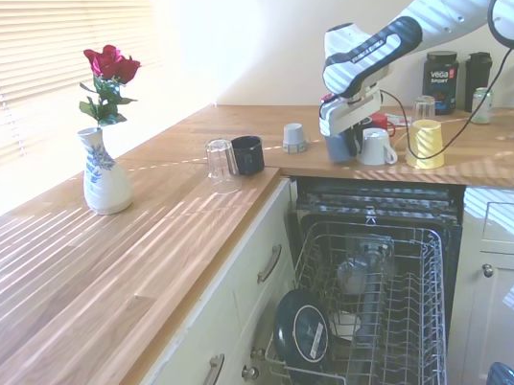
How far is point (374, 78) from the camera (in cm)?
82.7
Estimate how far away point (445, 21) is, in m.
0.628
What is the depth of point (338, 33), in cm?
86.6
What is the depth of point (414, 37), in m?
0.654
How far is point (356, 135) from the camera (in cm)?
102.8
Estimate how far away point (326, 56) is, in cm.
91.3
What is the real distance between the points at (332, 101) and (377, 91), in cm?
14.5
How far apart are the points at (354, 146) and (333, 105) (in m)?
0.157
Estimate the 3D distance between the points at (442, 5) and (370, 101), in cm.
41.0
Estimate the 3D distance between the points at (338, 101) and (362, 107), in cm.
8.1
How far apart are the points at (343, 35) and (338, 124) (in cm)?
21.7
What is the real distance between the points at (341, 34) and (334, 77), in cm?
13.4
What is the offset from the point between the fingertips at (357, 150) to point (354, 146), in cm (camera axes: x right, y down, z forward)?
-1.1, -1.3, -2.1
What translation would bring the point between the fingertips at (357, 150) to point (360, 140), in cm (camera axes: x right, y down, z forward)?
0.4, -2.9, -2.4
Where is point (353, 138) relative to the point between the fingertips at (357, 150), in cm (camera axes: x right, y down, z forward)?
-1.6, -3.3, -4.3
